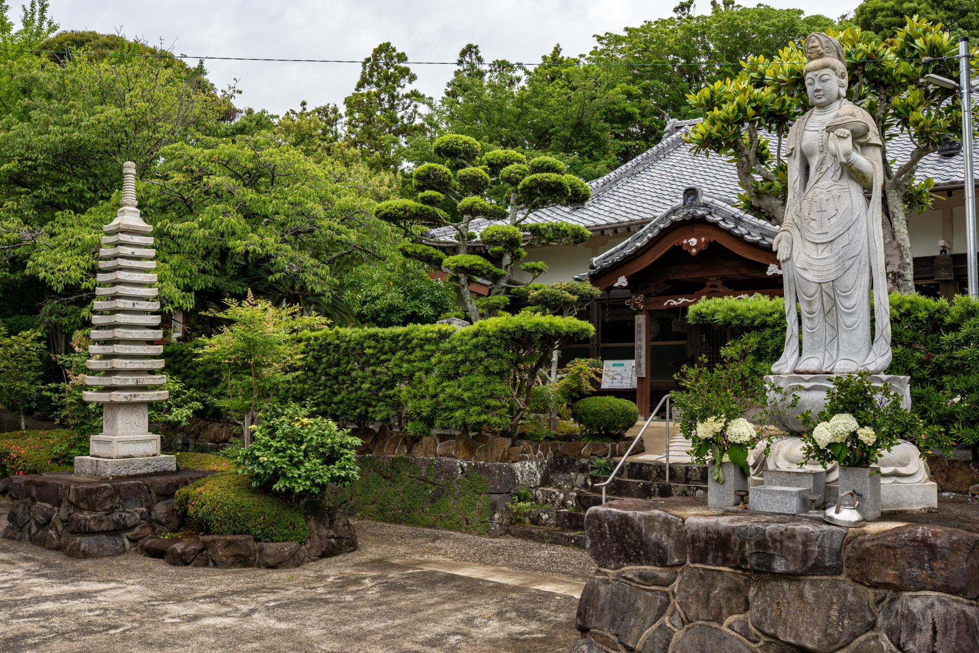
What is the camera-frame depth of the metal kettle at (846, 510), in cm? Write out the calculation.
Edges: (823, 519), (864, 519)
Actual size across the view ≈ 27.0 cm
Apparent size = 864 − 823 = 41 px
Focal length ≈ 780 px
Depth = focal length × actual size / apparent size = 780 × 27.0 / 41 = 513.7 cm
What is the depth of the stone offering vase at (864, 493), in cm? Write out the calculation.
Edges: (868, 466), (868, 521)
Actual size across the view ≈ 37.9 cm
Apparent size = 521 − 466 = 55 px
Depth = focal length × actual size / apparent size = 780 × 37.9 / 55 = 537.5 cm
